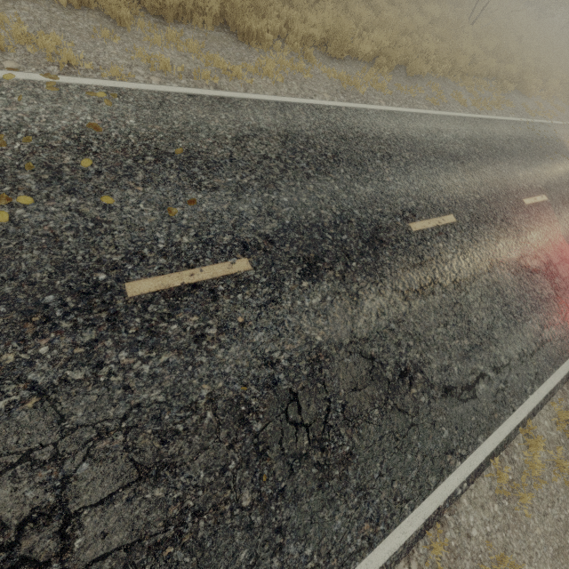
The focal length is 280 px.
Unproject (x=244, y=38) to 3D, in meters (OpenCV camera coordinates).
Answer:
(-0.94, -5.82, 6.73)

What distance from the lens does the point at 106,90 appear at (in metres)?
4.41

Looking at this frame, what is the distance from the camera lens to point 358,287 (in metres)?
4.41

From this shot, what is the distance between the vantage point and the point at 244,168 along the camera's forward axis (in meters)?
4.64

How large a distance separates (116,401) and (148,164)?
3117mm

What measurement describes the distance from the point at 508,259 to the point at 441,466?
492cm

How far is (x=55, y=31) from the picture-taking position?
4.78 m

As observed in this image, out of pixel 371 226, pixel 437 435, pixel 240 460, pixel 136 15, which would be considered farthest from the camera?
pixel 136 15

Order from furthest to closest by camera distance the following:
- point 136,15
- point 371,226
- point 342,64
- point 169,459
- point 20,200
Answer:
point 342,64 > point 136,15 > point 371,226 > point 20,200 > point 169,459

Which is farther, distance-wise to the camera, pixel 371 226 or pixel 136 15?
pixel 136 15

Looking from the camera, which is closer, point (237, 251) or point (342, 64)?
point (237, 251)

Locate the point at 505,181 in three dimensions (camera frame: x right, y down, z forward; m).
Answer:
(6.26, -2.91, 8.06)

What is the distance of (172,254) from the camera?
354 cm

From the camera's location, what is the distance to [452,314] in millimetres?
4957

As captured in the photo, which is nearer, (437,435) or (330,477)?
(330,477)

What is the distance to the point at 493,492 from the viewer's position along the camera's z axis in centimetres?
404

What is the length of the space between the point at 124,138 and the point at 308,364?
160 inches

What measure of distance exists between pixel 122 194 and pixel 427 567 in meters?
5.83

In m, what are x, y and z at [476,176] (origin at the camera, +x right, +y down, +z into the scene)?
(5.12, -2.87, 7.56)

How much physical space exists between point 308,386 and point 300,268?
163cm

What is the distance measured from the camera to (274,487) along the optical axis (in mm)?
2924

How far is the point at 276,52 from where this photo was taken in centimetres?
711

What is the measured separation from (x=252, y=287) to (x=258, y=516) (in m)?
2.43
